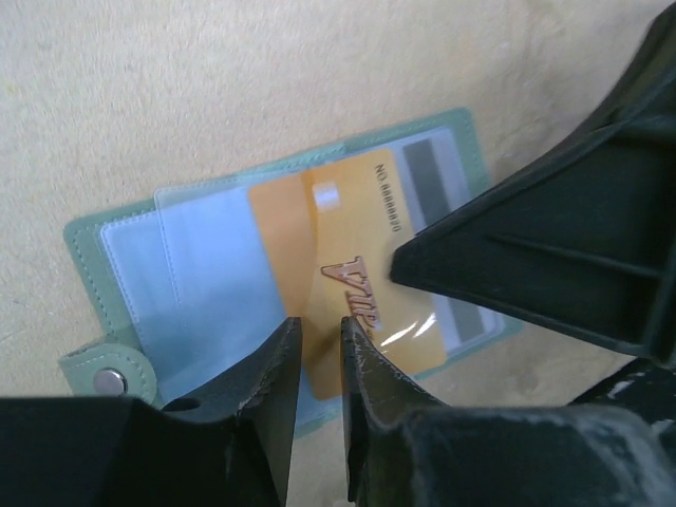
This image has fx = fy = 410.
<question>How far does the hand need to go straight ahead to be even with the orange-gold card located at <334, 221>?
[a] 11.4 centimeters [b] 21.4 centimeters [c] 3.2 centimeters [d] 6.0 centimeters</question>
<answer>[c]</answer>
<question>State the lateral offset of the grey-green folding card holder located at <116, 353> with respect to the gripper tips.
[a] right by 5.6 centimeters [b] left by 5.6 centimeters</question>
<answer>[b]</answer>
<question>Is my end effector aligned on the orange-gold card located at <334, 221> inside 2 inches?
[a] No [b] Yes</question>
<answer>[b]</answer>
